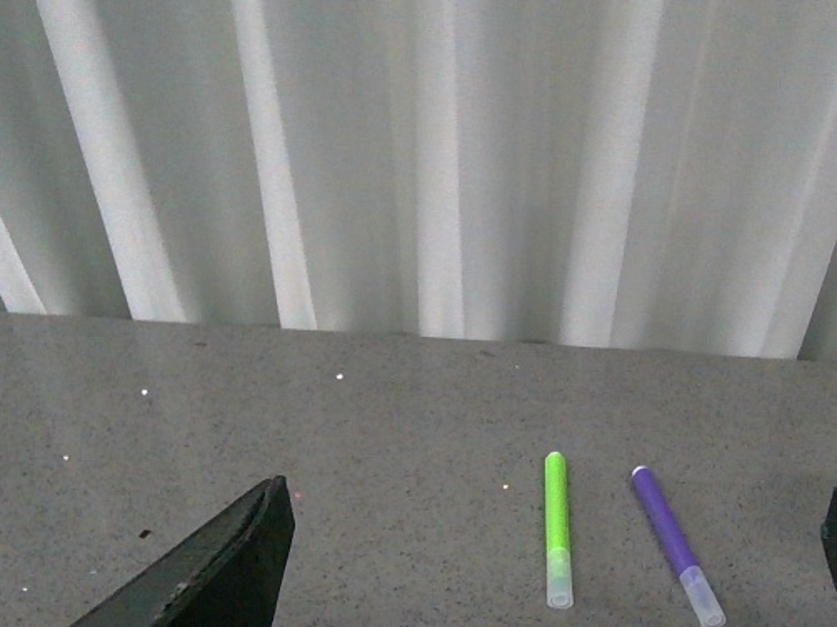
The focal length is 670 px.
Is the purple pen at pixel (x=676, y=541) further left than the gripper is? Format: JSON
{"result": false}
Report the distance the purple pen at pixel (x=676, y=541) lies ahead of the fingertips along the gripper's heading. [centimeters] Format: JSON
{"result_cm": 24.6}
